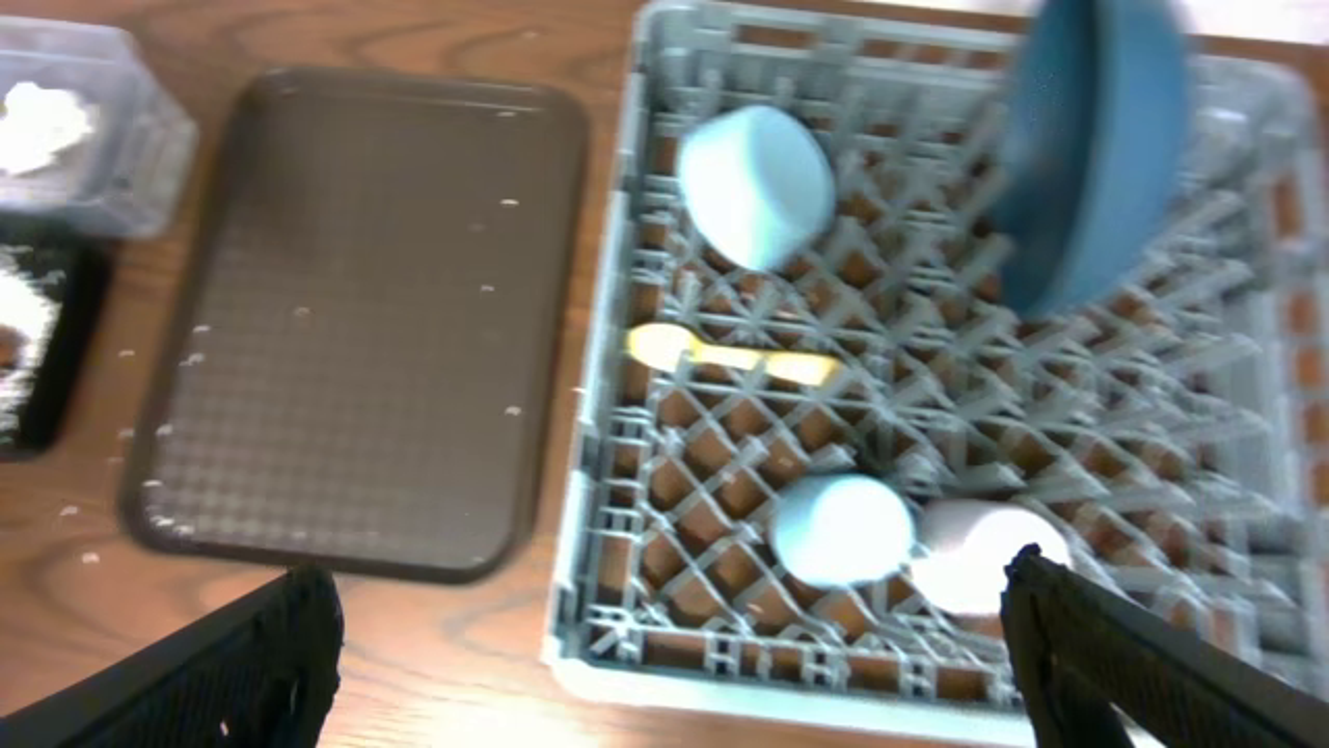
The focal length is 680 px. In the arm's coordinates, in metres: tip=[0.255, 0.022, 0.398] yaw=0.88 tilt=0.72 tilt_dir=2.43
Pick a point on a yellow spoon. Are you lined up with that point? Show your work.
Yellow spoon: at (661, 341)
Spot straight below the gripper: (650, 584)
Error right in the image ≈ 0.006 m
Error up in the image ≈ 0.173 m
Image right, in the arm's axes = (cos(yaw), sin(yaw)) = (cos(0.88), sin(0.88)) = (0.637, 0.771)
Image up, in the arm's axes = (-sin(yaw), cos(yaw)) = (-0.771, 0.637)
Move = error right × image right + error up × image up = 0.006 × (0.637, 0.771) + 0.173 × (-0.771, 0.637) = (-0.130, 0.115) m
New position = tip + move = (0.255, 0.022) + (-0.130, 0.115) = (0.125, 0.137) m
Length of the move = √((-0.130)² + 0.115²) = 0.174 m
Lined up (within 0.02 m)? 0.174 ≥ 0.02, so no
